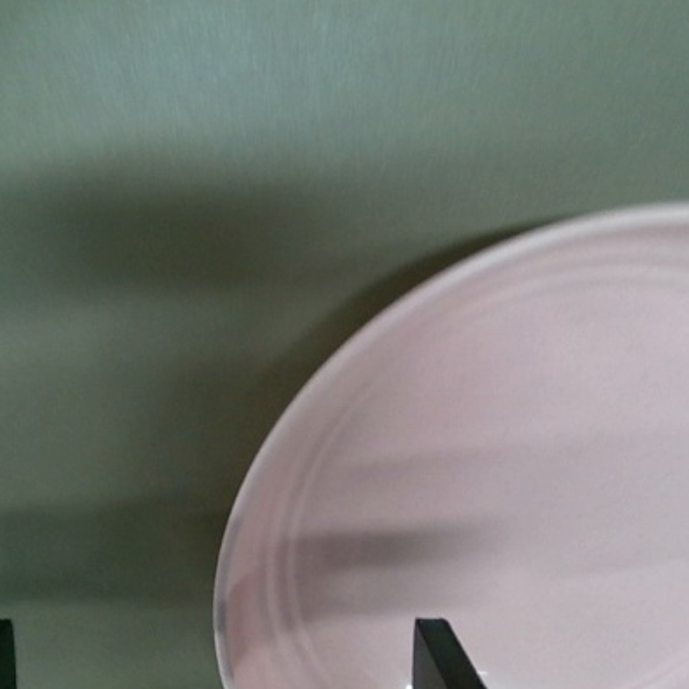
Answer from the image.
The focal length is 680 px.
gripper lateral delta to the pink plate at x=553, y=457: right by 8.8 centimetres
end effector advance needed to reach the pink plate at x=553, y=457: 1.7 centimetres
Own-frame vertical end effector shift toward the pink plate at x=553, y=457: up
